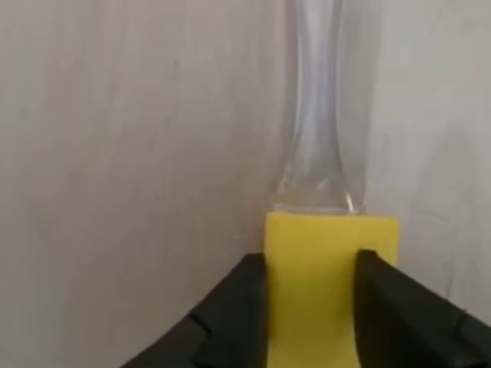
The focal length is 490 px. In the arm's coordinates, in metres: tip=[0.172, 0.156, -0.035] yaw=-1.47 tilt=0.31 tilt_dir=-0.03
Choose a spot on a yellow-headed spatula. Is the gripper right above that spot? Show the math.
Yellow-headed spatula: at (312, 241)
Going straight down, the gripper lands at: (306, 271)
Offset right in the picture ≈ -0.001 m
Offset up in the picture ≈ 0.010 m
Picture right, in the arm's axes = (cos(yaw), sin(yaw)) = (cos(-1.47), sin(-1.47)) = (0.101, -0.995)
Picture up, in the arm's axes = (-sin(yaw), cos(yaw)) = (0.995, 0.101)
Move = offset right · picture right + offset up · picture up = -0.001 · (0.101, -0.995) + 0.010 · (0.995, 0.101) = (0.010, 0.002) m
Goal = tip + move = (0.172, 0.156) + (0.010, 0.002) = (0.182, 0.158) m
Distance to move = √(0.010² + 0.002²) = 0.010 m
Lined up (within 0.02 m)? 0.010 < 0.02, so yes
